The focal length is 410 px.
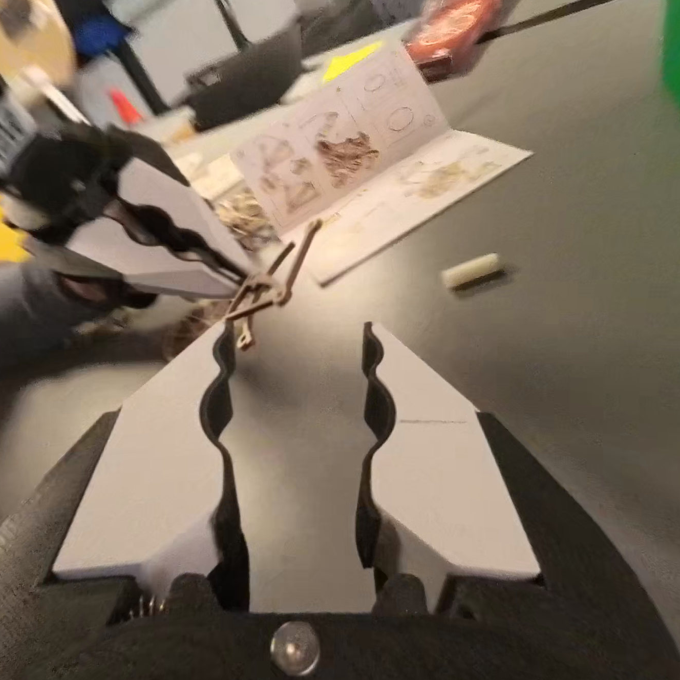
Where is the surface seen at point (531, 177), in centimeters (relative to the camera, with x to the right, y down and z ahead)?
(11.6, -9.9, 27.6)

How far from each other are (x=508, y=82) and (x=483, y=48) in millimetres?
99

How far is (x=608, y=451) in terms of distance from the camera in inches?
6.07

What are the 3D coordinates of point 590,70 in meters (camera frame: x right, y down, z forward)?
(0.180, -0.196, 0.337)

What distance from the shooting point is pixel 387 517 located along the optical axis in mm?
69

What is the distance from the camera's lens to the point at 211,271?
20.1cm

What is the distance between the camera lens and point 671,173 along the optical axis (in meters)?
0.236

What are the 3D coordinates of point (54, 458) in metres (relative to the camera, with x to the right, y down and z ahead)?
(-0.201, 0.084, 0.264)

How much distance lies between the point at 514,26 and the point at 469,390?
436mm

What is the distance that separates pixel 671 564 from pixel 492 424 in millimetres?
86

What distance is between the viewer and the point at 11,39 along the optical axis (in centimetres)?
54.9

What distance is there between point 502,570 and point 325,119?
1.175 ft

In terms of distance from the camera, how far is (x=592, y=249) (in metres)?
0.220

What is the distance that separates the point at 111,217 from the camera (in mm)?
215

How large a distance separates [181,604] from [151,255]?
0.616ft

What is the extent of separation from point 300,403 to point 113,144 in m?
0.181

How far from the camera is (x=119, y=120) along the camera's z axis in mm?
2814

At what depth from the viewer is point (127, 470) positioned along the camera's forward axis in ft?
0.243
